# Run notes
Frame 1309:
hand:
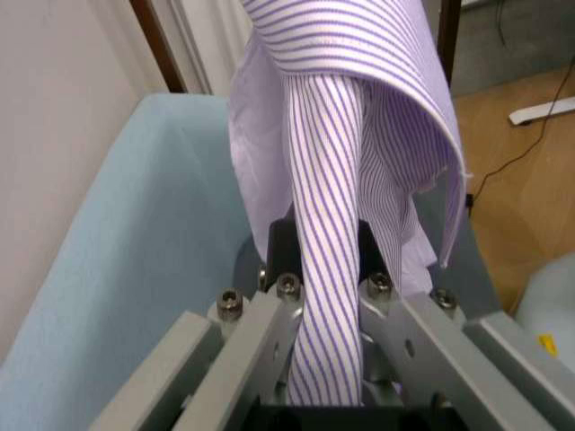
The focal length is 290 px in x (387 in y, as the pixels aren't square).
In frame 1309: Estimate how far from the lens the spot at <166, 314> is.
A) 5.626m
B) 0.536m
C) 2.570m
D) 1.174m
B) 0.536m
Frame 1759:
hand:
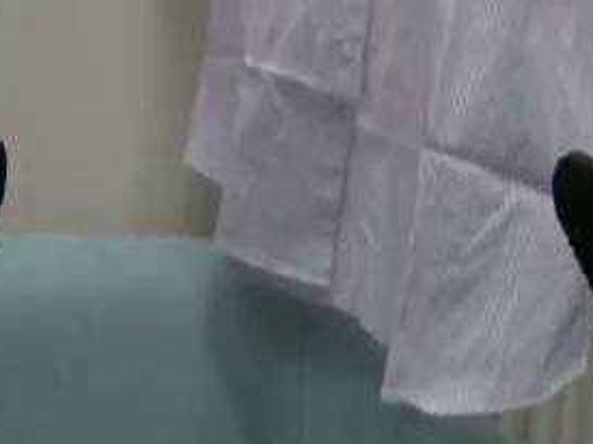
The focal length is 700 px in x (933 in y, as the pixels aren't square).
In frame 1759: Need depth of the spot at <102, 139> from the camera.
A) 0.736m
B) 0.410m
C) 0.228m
A) 0.736m
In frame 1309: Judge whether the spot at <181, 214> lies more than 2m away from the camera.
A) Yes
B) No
B) No
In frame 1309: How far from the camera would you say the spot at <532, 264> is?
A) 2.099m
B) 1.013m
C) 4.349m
B) 1.013m
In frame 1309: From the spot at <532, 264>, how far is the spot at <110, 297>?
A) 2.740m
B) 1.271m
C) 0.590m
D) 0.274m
B) 1.271m
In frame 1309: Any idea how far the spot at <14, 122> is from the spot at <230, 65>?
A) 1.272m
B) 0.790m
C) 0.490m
B) 0.790m
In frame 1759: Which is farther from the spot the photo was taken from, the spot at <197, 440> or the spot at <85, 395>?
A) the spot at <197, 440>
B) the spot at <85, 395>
A) the spot at <197, 440>
